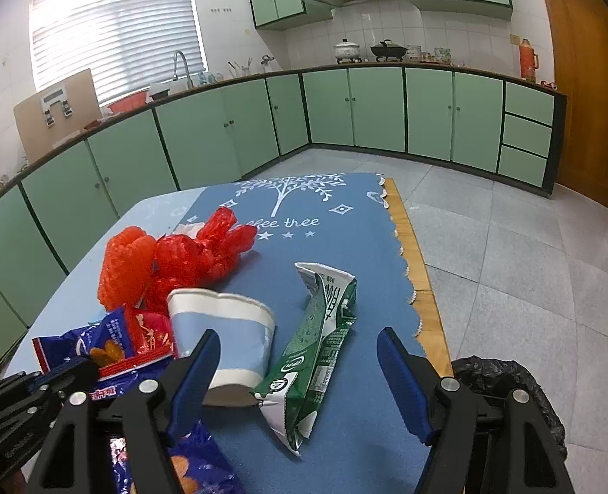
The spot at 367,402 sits 155 mm from the camera.
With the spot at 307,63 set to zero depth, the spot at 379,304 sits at -2185 mm.
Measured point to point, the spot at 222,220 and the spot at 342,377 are 187 mm apart.
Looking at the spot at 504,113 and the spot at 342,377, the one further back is the spot at 504,113.
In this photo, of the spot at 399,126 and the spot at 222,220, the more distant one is the spot at 399,126.
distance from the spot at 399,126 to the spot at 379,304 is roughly 1958 mm
